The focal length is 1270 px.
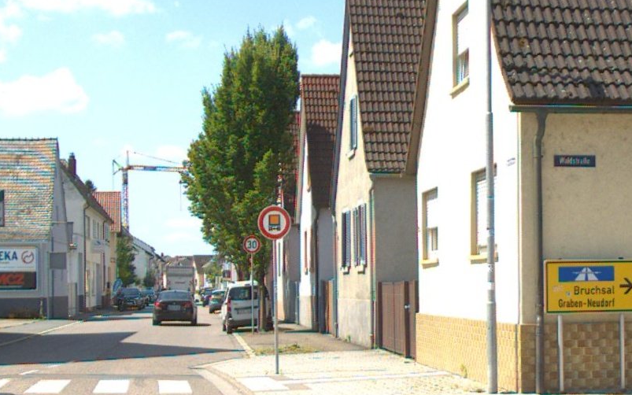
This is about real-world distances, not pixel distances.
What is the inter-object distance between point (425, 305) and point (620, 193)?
305 inches

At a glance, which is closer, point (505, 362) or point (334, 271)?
point (505, 362)

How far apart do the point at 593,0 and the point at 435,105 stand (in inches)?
209

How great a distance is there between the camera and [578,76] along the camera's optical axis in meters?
17.5

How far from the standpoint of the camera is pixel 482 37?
1991 cm

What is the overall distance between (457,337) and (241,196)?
24.5m

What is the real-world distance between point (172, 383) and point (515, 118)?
26.1ft

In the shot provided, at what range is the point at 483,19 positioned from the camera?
19640 millimetres

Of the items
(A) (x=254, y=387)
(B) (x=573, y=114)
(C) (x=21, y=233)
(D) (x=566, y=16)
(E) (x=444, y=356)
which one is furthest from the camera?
(C) (x=21, y=233)

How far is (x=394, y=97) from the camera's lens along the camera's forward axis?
1285 inches

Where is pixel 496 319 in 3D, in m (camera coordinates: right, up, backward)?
(2.47, -1.60, -17.27)

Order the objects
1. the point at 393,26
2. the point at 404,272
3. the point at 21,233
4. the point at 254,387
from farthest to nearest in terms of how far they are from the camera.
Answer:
the point at 21,233 → the point at 393,26 → the point at 404,272 → the point at 254,387

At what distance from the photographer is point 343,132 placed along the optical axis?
37.3 meters

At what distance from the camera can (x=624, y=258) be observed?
1713 cm

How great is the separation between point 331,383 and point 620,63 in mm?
6874

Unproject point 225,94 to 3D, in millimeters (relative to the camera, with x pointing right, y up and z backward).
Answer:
(-3070, 3360, -44420)

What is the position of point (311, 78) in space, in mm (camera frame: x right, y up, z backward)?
(-152, 4190, -47596)

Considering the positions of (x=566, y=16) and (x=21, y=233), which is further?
(x=21, y=233)

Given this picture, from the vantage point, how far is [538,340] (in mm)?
17073

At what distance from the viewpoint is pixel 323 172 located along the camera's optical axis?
44797mm

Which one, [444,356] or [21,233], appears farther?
[21,233]

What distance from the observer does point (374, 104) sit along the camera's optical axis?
32562mm

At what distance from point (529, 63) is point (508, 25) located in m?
0.81
